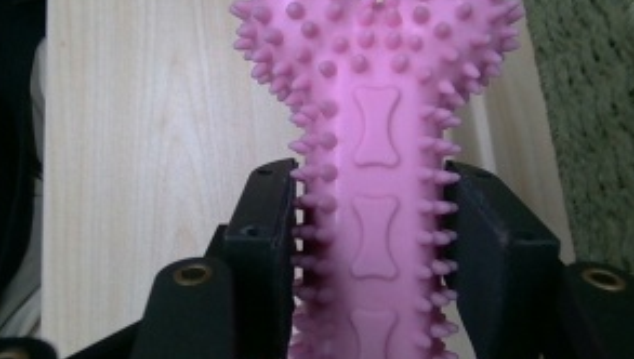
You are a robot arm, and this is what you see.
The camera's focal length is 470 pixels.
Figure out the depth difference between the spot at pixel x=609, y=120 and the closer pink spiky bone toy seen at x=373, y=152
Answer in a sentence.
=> Relative to the camera, the spot at pixel x=609, y=120 is deeper than the pink spiky bone toy seen at x=373, y=152 by 84mm.
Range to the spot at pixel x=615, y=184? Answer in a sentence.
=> The spot at pixel x=615, y=184 has a depth from the camera of 161mm.
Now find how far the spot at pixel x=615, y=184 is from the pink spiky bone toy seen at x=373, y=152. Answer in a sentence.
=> The estimated distance from the spot at pixel x=615, y=184 to the pink spiky bone toy seen at x=373, y=152 is 127mm.
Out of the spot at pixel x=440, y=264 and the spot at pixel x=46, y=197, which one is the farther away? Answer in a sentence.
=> As for the spot at pixel x=440, y=264 and the spot at pixel x=46, y=197, the farther away is the spot at pixel x=46, y=197.
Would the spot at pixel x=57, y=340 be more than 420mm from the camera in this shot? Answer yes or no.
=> No
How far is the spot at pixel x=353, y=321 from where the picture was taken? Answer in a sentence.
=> The z-distance from the camera to the spot at pixel x=353, y=321 is 74mm.
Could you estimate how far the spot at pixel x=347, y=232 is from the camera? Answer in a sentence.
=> The spot at pixel x=347, y=232 is at a depth of 77mm.
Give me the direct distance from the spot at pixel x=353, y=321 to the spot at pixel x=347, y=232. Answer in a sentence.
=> The estimated distance from the spot at pixel x=347, y=232 to the spot at pixel x=353, y=321 is 14mm.
